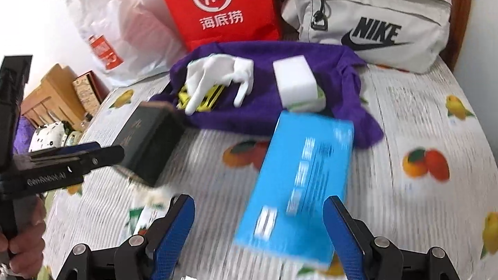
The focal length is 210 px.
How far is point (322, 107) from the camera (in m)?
0.299
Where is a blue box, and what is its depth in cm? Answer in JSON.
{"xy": [297, 184], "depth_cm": 19.1}
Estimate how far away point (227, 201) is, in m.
0.258
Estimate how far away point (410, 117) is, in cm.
27.6
